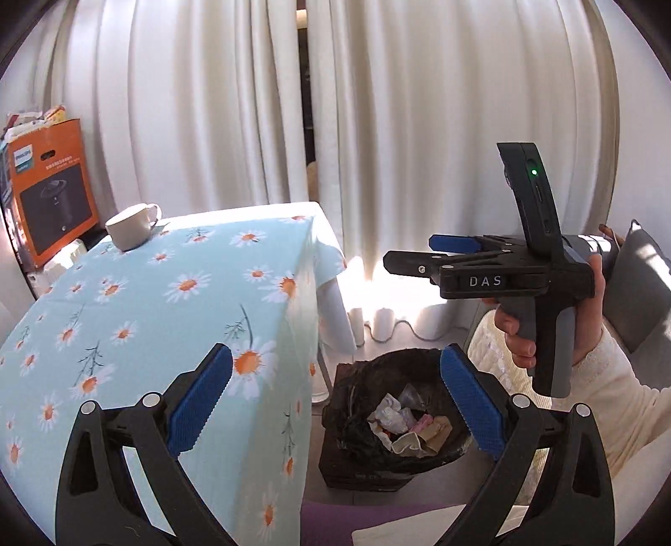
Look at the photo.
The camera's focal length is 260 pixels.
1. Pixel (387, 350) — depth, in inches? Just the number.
43.0
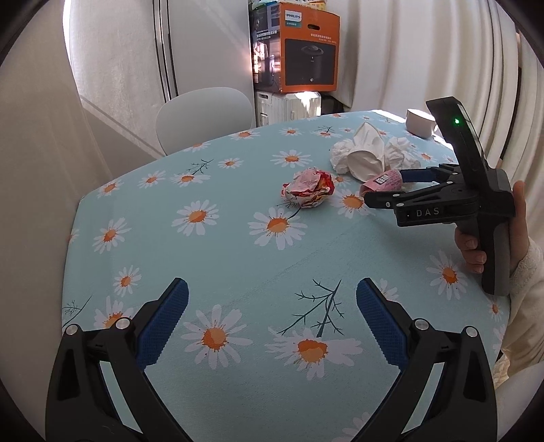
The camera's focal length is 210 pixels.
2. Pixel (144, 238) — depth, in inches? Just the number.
8.6
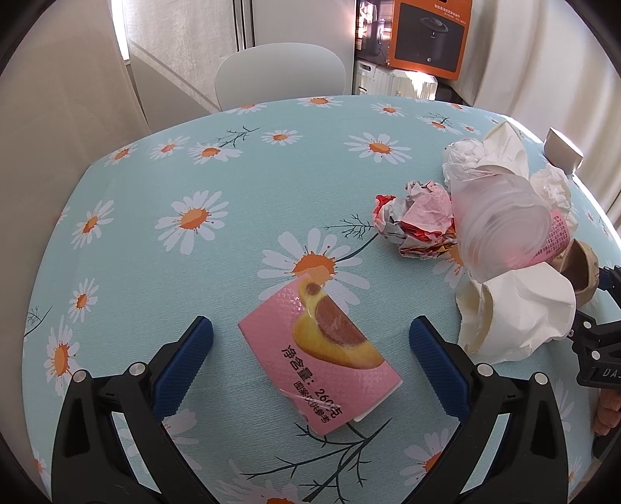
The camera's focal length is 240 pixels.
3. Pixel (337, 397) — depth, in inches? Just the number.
3.1
